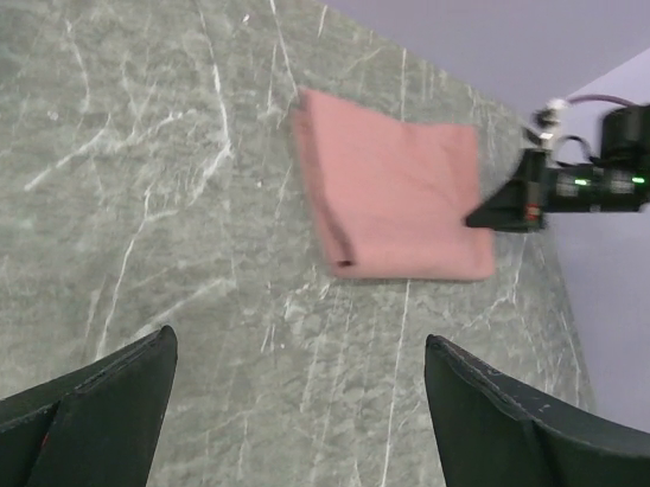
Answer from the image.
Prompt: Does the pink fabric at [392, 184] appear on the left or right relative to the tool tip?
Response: It's right for the pink fabric at [392, 184].

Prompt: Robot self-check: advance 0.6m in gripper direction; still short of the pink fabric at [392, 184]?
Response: no

